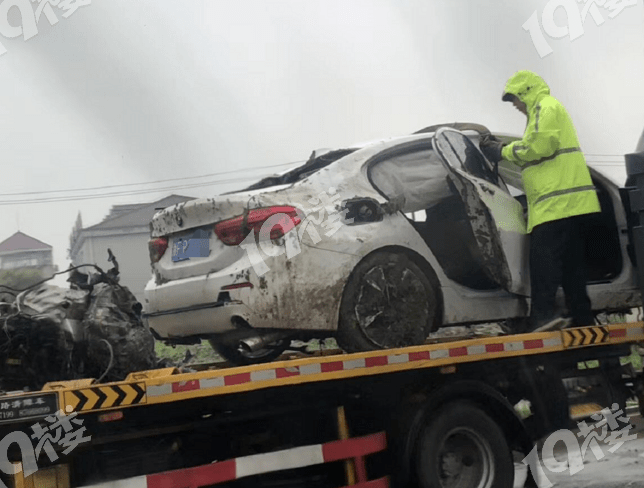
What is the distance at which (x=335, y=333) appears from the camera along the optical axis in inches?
223

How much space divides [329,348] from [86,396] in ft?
6.58

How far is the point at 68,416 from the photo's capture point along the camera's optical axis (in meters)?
4.34

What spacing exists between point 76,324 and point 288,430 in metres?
1.24

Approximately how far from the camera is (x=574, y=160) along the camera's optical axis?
6386mm

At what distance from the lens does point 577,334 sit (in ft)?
20.4

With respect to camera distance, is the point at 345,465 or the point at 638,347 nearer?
the point at 345,465

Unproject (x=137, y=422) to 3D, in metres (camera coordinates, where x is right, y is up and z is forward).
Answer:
(-0.88, -0.85, 4.73)

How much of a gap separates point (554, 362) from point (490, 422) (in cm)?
74

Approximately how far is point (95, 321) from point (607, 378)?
3544 mm

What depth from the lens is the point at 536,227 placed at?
646cm

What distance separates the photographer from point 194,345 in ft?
19.1

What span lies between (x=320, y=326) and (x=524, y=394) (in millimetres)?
1536

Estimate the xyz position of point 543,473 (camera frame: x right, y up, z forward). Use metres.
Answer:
(1.55, -1.61, 7.00)

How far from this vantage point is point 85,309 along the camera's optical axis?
16.5ft

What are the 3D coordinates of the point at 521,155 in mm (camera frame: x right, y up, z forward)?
(1274, 565, 6380)

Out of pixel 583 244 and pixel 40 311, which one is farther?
pixel 583 244

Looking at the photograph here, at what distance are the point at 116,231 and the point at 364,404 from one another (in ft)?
6.16

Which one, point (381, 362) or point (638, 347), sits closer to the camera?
point (381, 362)

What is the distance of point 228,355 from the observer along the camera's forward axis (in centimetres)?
602

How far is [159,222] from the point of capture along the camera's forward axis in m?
5.75
